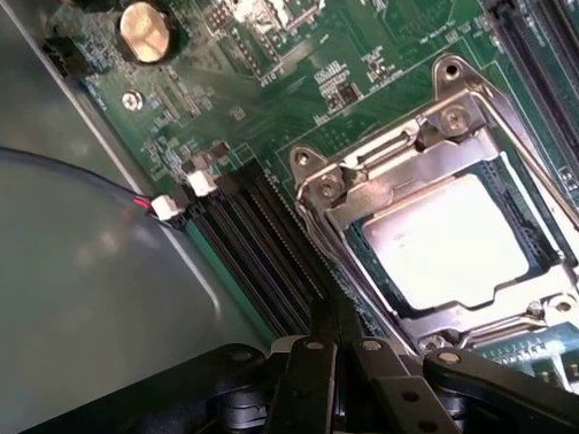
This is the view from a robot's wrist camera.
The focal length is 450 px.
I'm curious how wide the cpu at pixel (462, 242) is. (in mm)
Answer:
43 millimeters
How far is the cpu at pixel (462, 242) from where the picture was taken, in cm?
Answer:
14.5 centimeters
